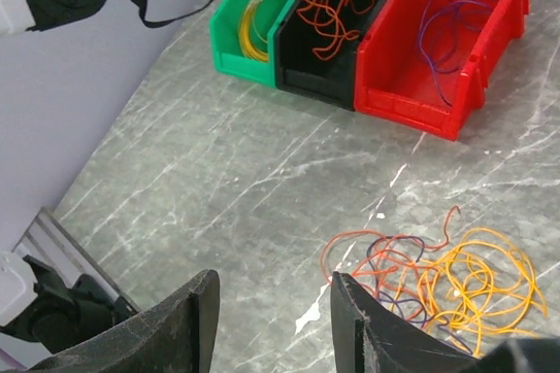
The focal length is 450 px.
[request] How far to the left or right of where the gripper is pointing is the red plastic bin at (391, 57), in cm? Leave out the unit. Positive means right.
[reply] 11.4
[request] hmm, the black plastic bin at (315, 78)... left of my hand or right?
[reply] right
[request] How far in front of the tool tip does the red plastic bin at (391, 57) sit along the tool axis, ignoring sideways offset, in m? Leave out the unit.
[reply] 0.378
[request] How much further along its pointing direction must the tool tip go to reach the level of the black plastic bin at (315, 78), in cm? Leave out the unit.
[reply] 38.6
